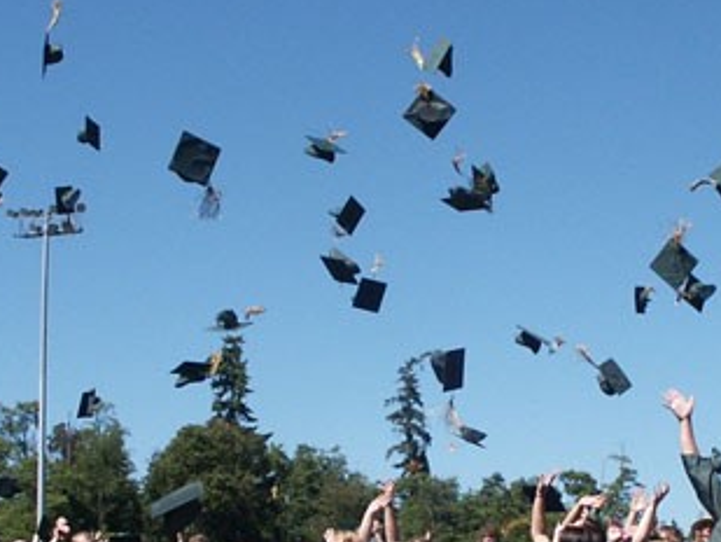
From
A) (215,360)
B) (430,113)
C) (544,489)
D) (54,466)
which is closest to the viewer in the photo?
(544,489)

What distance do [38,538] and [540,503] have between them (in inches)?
205

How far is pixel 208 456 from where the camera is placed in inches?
2694

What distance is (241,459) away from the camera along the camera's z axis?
69220 mm

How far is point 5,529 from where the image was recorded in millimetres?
51451

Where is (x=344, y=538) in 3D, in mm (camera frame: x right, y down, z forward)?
(-79, 1291, 9452)

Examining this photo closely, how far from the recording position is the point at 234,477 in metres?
68.0

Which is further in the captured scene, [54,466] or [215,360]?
[54,466]

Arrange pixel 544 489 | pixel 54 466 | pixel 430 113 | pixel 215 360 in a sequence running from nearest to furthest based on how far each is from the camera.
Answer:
pixel 544 489
pixel 430 113
pixel 215 360
pixel 54 466

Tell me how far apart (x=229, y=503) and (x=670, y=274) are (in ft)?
172

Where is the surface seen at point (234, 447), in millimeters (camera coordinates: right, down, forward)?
(-4457, 6235, 69285)

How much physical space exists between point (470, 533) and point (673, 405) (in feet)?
203

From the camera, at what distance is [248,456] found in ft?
229

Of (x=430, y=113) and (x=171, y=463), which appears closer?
(x=430, y=113)

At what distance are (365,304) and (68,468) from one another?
5191 cm

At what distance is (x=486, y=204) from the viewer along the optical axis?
16453 mm

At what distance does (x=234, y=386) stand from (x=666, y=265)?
182 ft

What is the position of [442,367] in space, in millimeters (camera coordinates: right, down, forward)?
(707, 838, 16916)

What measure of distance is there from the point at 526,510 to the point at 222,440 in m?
16.8

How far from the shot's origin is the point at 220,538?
68.4 m

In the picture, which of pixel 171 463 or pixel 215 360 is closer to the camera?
pixel 215 360

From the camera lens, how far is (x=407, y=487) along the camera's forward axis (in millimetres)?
79012

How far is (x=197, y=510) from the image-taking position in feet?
45.6
